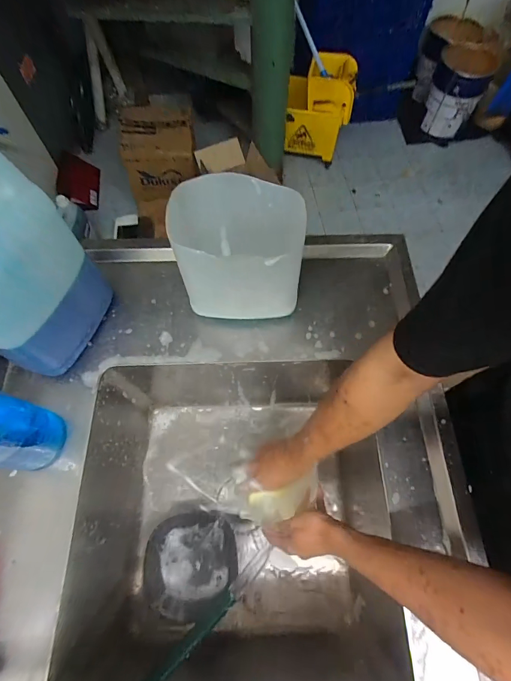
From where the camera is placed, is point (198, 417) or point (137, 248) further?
point (198, 417)

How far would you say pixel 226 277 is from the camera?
0.607m

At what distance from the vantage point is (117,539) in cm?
74.8

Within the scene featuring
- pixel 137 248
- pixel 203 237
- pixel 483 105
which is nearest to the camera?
pixel 203 237

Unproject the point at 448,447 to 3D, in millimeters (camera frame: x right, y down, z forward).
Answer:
(296, 164, 539)

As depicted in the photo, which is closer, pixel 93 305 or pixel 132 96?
pixel 93 305

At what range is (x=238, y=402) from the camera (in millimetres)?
876

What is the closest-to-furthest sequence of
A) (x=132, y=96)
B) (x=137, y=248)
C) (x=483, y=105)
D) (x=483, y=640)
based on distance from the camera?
1. (x=483, y=640)
2. (x=137, y=248)
3. (x=483, y=105)
4. (x=132, y=96)

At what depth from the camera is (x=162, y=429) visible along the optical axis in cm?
86.4

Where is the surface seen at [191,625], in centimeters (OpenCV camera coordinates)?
(-12.3, 55.5, 70.5)

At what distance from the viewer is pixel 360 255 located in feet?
2.314

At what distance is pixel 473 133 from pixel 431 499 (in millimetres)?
2420

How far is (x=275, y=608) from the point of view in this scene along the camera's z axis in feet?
2.392

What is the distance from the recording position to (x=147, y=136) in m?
1.664

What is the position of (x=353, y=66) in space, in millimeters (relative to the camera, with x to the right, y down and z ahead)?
(499, -1389, 1737)

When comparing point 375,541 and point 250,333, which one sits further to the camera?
point 250,333

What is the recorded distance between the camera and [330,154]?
6.588 feet

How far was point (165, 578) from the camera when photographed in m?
0.738

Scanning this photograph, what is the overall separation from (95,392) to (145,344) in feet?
0.374

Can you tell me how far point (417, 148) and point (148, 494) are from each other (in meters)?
2.361

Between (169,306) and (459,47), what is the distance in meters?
2.336

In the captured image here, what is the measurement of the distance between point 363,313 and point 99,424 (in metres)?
0.519

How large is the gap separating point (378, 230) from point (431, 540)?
5.847 ft
